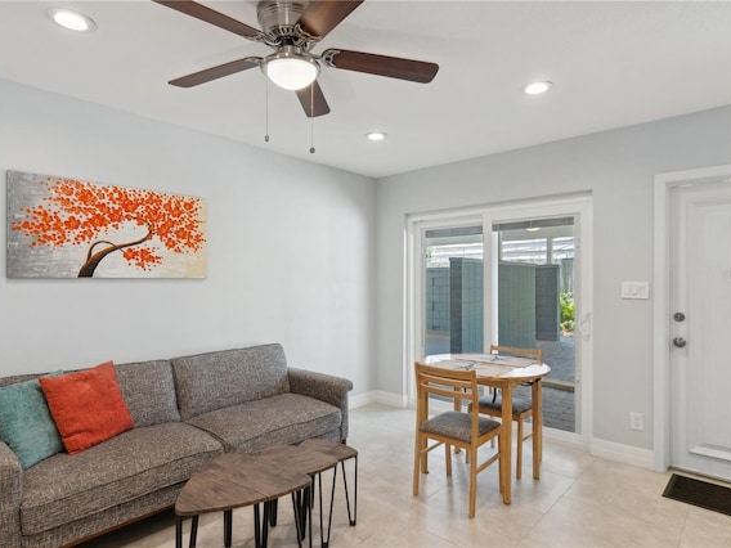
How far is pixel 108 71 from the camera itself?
2428 millimetres

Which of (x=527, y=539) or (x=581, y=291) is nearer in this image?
(x=527, y=539)

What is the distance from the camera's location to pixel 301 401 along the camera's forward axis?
10.9 ft

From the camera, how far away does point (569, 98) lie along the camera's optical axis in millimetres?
2838

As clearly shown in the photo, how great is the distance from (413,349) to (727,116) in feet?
10.7

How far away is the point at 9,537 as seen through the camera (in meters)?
1.83

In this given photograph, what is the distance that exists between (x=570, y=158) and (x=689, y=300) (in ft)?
4.47

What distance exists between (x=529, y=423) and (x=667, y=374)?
1224 mm

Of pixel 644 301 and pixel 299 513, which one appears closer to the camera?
pixel 299 513

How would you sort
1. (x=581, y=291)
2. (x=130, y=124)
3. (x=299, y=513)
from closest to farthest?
(x=299, y=513), (x=130, y=124), (x=581, y=291)

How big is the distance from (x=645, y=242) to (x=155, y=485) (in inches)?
140

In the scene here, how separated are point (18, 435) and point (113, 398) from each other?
48 cm

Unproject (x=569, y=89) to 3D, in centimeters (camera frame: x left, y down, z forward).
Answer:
(-123, -111, 270)

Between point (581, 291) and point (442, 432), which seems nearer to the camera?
point (442, 432)

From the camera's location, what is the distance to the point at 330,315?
4.48 meters

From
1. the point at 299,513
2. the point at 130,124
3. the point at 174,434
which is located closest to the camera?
the point at 299,513

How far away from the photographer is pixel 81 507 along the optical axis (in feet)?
6.56

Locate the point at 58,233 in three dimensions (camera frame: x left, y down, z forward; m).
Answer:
(1.87, -0.25, 2.66)

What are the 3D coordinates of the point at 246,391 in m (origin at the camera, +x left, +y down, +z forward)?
(0.90, 0.89, 3.33)

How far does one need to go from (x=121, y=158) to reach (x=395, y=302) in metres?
2.95

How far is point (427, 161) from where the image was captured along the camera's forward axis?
14.2ft

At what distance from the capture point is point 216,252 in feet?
11.5

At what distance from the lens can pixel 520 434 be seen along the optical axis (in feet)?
10.0
